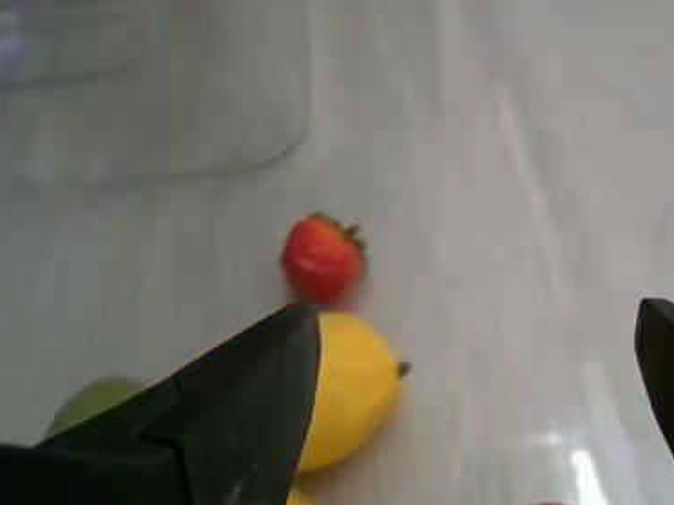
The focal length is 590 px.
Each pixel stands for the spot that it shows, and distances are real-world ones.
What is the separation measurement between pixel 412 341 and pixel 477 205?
0.076 meters

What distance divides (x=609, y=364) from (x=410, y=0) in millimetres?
265

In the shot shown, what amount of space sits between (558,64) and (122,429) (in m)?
0.318

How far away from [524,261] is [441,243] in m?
0.038

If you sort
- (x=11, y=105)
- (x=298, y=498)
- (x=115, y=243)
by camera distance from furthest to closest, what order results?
(x=11, y=105) → (x=115, y=243) → (x=298, y=498)

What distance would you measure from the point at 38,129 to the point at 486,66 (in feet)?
0.836

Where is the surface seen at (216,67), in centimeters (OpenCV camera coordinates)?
(-7.1, -11.1, 35.9)

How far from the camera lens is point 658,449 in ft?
0.649

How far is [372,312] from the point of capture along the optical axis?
24.9cm

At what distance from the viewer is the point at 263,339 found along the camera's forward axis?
9.1cm

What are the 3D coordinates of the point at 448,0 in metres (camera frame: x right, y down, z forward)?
(0.072, -0.163, 0.366)

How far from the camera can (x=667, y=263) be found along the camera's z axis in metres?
0.237

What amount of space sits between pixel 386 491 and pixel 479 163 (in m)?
0.159

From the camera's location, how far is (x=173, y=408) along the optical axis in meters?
0.070

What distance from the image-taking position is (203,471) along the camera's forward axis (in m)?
0.068

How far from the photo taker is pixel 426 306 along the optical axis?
0.246 meters

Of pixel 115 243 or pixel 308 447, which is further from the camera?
pixel 115 243

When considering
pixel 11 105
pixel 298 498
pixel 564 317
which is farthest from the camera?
pixel 11 105

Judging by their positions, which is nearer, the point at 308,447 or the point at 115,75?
the point at 308,447

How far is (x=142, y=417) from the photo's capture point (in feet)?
0.227

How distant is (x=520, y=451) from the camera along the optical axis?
207mm

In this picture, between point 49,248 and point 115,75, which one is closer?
point 49,248

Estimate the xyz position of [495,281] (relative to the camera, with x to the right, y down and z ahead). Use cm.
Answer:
(6.8, 1.2, 24.7)
